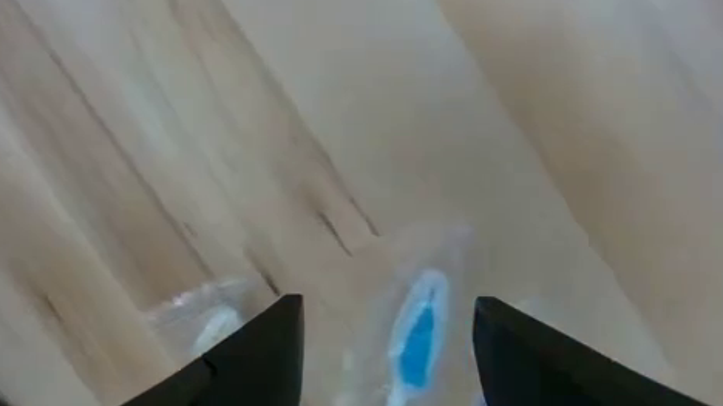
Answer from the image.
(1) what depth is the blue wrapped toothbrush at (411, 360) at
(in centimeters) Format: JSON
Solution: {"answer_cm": 12.7}
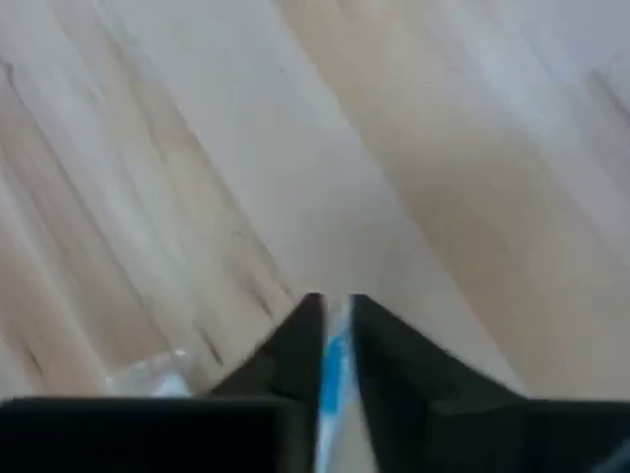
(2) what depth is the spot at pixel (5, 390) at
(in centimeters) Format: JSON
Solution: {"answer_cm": 18.3}
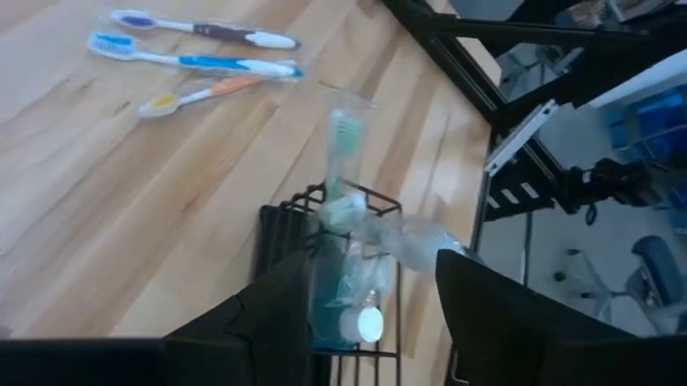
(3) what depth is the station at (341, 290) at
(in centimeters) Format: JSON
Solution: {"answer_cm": 23.6}
